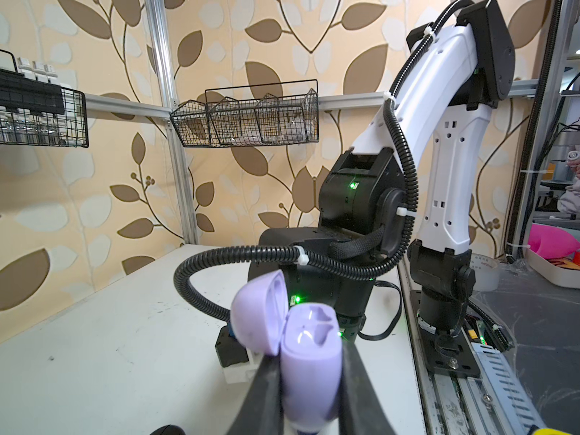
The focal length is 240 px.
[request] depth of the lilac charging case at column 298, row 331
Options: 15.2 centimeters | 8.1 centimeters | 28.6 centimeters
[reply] 8.1 centimeters
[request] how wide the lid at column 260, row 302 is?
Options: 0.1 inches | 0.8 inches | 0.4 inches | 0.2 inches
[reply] 0.8 inches
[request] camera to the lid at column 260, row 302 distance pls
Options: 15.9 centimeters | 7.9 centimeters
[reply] 7.9 centimeters
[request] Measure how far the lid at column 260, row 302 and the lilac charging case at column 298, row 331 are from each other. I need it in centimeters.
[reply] 1.6 centimeters
